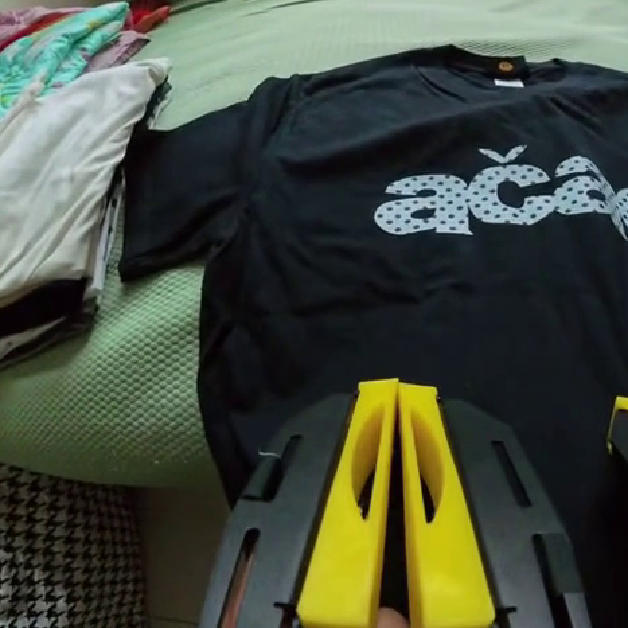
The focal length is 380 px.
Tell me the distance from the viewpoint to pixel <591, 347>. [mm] 190
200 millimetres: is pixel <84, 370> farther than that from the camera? Yes
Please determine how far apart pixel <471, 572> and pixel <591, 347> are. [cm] 19.6
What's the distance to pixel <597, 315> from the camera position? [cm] 19.8
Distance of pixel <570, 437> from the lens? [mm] 168
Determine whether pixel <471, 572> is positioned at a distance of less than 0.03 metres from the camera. No
